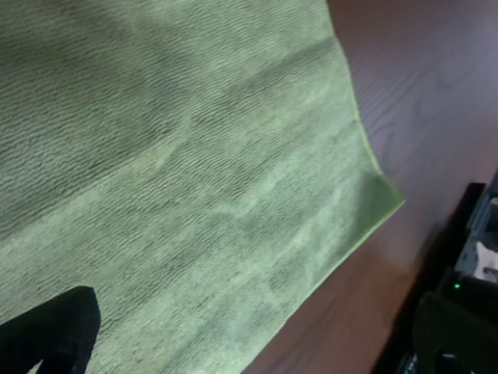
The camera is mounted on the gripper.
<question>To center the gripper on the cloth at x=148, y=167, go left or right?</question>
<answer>Should be left.</answer>
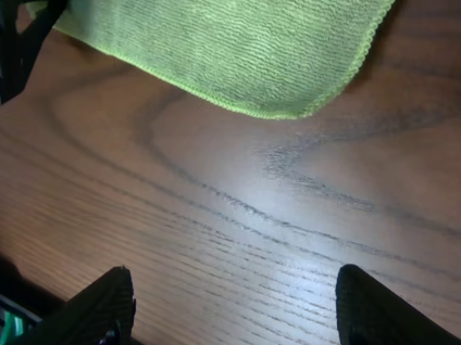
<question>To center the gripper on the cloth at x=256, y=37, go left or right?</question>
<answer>Should be right.</answer>
